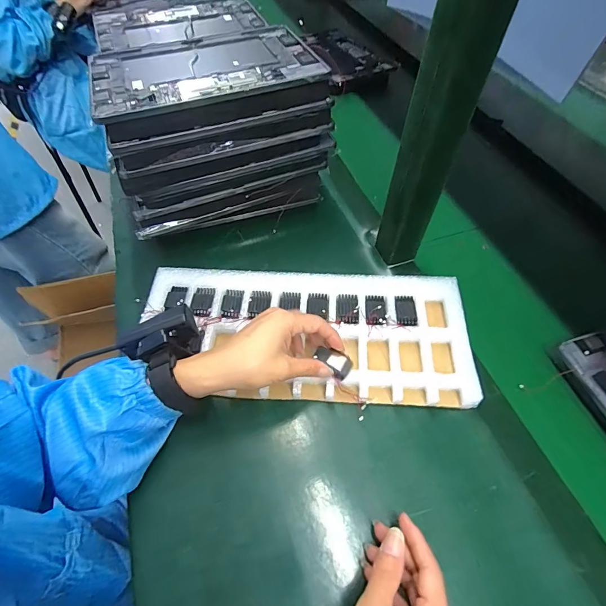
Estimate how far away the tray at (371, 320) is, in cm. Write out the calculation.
Opposite edges: (140, 319), (467, 331)
Actual size ≈ 37.7 cm
Size in the image = √((467 − 140)² + (331 − 319)²) = 327 px
Focal length ≈ 360 px
Depth = focal length × actual size ÷ size in the image = 360 × 37.7 ÷ 327 = 41.5 cm
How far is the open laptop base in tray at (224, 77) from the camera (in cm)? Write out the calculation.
Opposite edges: (91, 108), (330, 69)
Actual size ≈ 28.5 cm
Size in the image = √((330 − 91)² + (108 − 69)²) = 242 px
Depth = focal length × actual size ÷ size in the image = 360 × 28.5 ÷ 242 = 42.4 cm
